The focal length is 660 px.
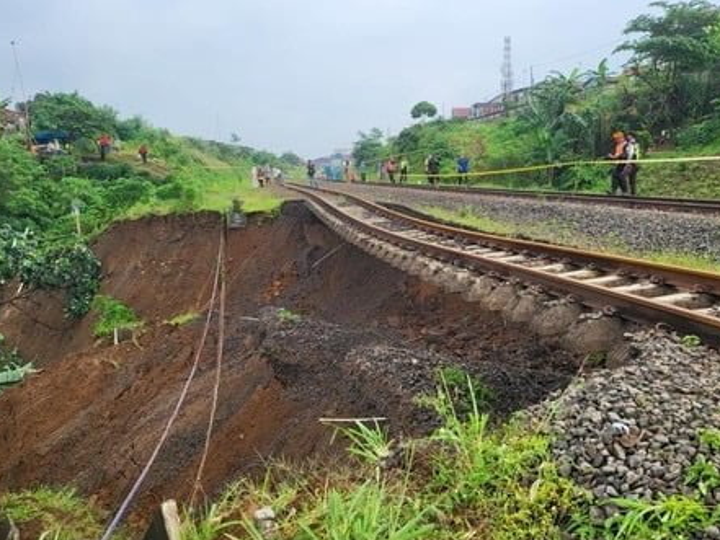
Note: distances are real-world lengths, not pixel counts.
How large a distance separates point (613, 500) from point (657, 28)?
23985 millimetres

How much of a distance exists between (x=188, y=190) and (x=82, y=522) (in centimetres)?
1545

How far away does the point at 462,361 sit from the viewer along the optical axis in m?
5.55

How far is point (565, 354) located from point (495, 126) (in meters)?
34.1

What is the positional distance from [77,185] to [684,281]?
1132 inches

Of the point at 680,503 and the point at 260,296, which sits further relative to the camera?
the point at 260,296

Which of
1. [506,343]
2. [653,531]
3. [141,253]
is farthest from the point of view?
[141,253]

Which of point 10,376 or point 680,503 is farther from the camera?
point 10,376

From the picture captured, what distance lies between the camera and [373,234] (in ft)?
39.0

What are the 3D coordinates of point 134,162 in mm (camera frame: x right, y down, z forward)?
(-13431, -6442, 40547)

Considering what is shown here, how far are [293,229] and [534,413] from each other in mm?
12461

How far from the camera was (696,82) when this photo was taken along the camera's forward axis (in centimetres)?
2148

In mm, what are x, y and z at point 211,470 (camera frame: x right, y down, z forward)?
(-1370, 1859, 6227)

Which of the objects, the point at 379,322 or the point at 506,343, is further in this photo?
the point at 379,322

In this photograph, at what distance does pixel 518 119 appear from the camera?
33.2 m

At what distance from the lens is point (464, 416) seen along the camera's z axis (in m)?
4.40

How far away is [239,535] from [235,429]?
9.47ft

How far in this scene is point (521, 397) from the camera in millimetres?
4591

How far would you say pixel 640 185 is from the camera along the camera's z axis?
59.1 feet

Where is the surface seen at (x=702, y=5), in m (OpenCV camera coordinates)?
(12.17, -9.39, 23.01)

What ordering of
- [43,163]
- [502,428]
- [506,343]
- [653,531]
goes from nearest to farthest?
[653,531]
[502,428]
[506,343]
[43,163]

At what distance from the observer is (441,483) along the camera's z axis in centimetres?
341

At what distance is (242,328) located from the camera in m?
9.49
